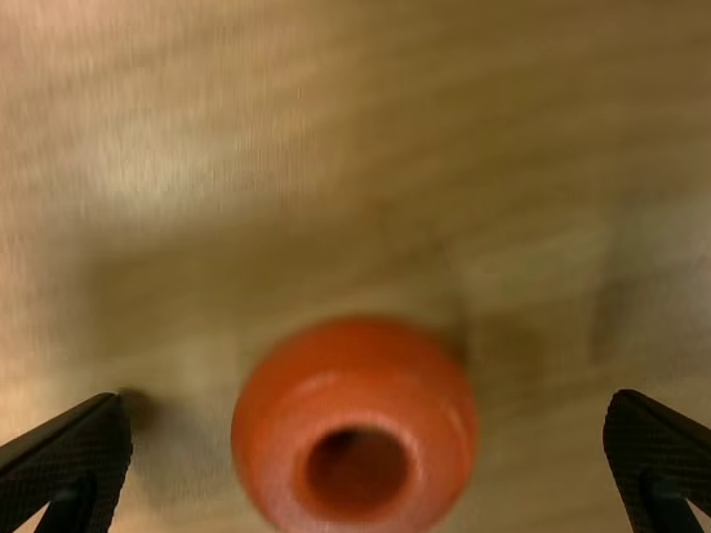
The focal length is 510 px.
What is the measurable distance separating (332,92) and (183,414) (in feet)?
0.223

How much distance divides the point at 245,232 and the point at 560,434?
0.079m

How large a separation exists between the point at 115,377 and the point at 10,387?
0.020 m

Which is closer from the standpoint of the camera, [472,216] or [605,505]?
[472,216]

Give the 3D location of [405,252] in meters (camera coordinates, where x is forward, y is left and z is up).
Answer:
(0.092, -0.009, 0.003)

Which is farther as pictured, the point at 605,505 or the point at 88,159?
the point at 605,505

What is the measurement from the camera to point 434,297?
96 mm

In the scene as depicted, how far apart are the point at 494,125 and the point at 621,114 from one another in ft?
0.075

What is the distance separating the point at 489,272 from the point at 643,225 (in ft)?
0.101

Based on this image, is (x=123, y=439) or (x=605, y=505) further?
(x=605, y=505)

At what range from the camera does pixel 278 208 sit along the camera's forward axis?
88mm

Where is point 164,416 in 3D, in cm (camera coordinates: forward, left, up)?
(10.1, 3.8, -2.9)

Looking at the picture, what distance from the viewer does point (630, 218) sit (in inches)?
3.68

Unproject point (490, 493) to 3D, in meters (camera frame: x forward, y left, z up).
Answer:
(0.113, -0.030, -0.051)

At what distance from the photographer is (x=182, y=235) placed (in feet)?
0.291

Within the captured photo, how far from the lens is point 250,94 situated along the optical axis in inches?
3.21

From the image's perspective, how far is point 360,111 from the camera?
0.084 metres

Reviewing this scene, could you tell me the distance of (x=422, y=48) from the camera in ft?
0.265

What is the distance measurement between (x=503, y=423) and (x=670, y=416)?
0.038 m

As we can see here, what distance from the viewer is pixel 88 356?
0.095m

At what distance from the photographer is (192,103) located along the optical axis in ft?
0.267
